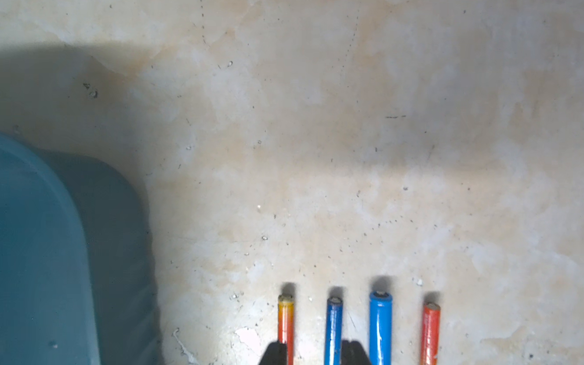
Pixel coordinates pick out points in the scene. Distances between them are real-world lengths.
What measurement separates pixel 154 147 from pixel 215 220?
0.189 feet

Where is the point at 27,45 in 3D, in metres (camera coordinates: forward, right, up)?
(0.189, -0.164, 0.079)

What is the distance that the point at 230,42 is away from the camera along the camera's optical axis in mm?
183

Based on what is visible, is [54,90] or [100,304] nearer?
[100,304]

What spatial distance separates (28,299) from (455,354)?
10.81 inches

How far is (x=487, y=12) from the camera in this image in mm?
175

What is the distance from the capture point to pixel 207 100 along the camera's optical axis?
185mm

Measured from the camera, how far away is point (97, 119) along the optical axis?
0.619 feet

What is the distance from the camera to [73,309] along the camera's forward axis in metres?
0.191

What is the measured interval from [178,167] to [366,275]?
0.134 meters

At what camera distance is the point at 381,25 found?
178mm

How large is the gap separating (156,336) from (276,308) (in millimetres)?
78

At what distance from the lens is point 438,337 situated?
0.175m

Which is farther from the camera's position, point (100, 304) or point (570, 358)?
point (570, 358)

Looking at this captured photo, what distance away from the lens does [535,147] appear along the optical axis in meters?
0.176

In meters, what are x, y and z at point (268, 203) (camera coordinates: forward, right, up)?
(0.185, -0.014, -0.013)

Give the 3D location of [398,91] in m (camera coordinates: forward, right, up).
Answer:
(0.179, 0.065, 0.051)

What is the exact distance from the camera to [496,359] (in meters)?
0.181

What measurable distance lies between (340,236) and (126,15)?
18.2 cm

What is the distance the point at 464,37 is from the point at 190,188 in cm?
18.7

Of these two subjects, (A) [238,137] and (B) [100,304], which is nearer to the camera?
(B) [100,304]
